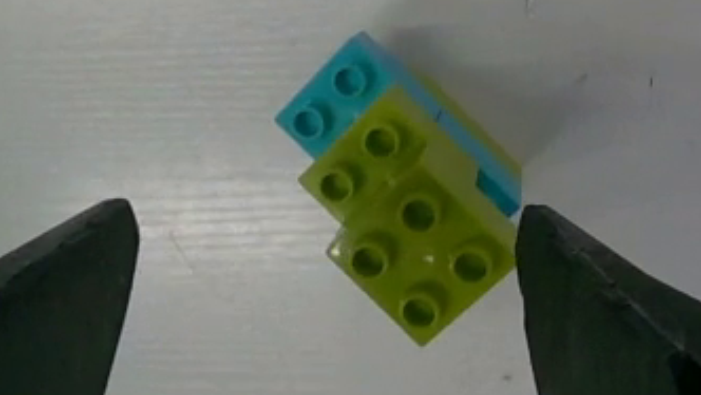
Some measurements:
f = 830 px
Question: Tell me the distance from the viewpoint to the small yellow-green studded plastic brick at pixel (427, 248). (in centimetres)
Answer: approximately 18.3 centimetres

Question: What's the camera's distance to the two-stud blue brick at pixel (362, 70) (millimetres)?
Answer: approximately 216 millimetres

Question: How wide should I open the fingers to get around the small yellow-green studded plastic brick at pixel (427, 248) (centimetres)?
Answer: approximately 3.4 centimetres

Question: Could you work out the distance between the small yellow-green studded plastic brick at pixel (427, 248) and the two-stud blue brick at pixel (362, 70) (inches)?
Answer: approximately 2.1 inches

